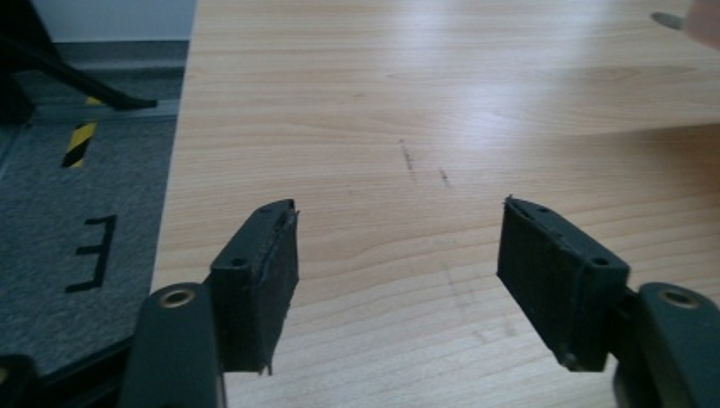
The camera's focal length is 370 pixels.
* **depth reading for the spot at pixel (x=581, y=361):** 7.7 cm
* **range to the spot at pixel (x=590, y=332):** 7.5 cm
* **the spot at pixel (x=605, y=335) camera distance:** 7.5 cm
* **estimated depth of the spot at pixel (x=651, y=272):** 26.8 cm
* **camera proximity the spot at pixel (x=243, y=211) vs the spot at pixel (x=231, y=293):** the spot at pixel (x=231, y=293)
